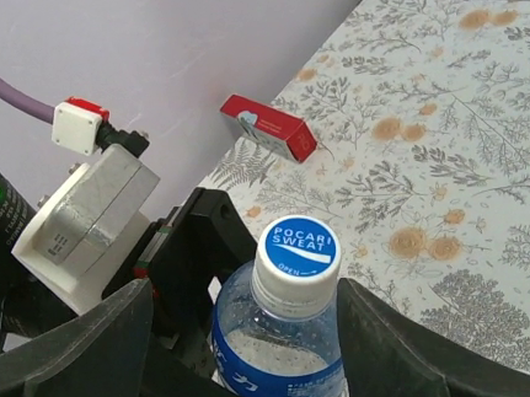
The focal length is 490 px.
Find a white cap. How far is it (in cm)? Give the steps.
Position in the image: (298, 259)
Edge pixels: (287, 318), (305, 216)
Apparent size = sqrt((305 - 287)^2 + (318 - 216)^2) = 104 px
Real size ≈ 3.7 cm
Distance = focal length * real size / apparent size = 490 * 3.7 / 104 = 17.4 cm
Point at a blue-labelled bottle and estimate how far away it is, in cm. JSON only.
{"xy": [276, 312], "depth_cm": 17.6}
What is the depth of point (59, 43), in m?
0.636
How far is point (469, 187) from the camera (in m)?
0.518
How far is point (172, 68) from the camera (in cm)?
73.6
